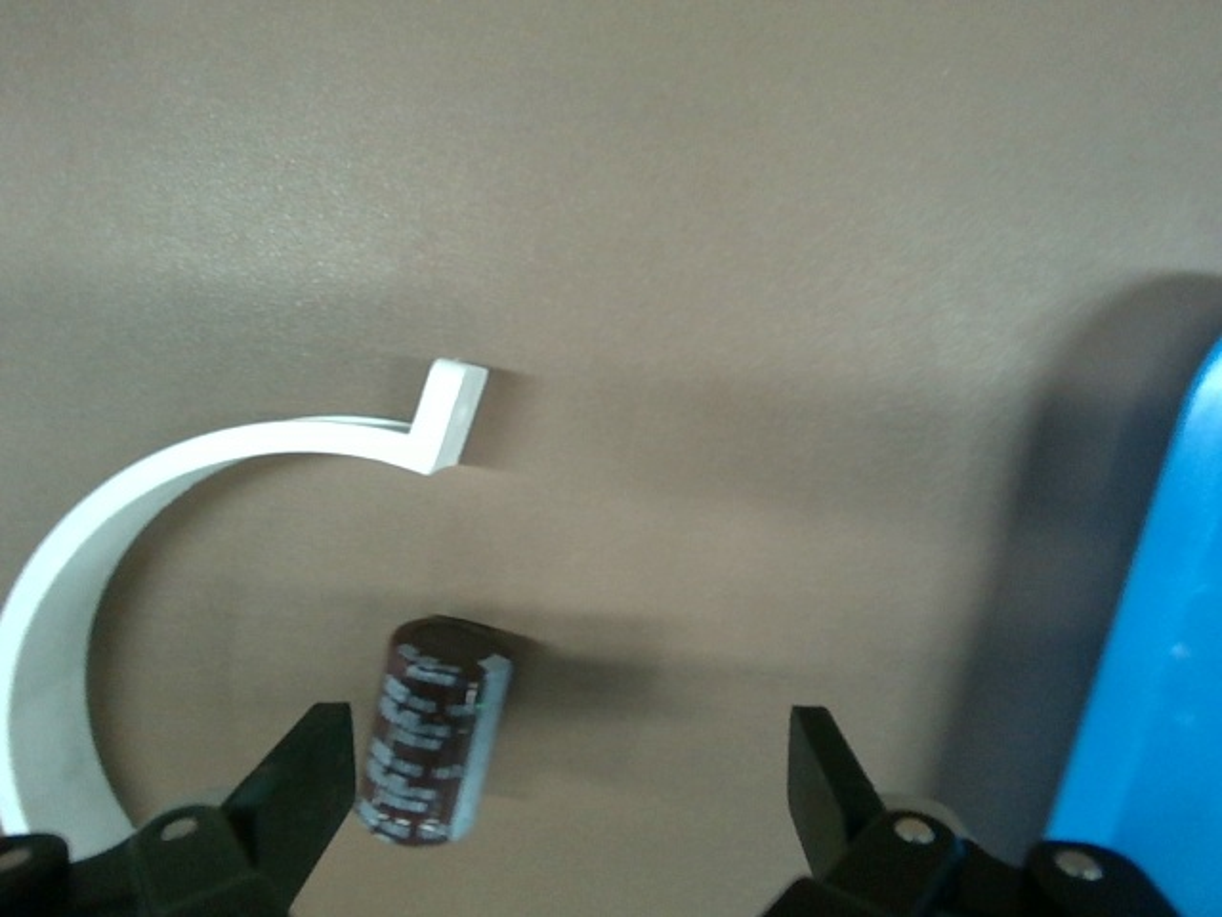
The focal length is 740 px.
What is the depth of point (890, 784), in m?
0.198
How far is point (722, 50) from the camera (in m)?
0.168
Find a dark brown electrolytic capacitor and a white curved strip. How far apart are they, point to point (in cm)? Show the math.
Dark brown electrolytic capacitor: pixel (434, 730), depth: about 16.7 cm
White curved strip: pixel (117, 554), depth: about 18.6 cm
Gap across the image: about 9.3 cm
Depth gap = 18.6 - 16.7 = 1.9 cm
Straight-line distance = sqrt(gap across the image^2 + depth gap^2) = sqrt(9.3^2 + 1.9^2) = 9.5 cm
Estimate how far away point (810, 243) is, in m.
0.175
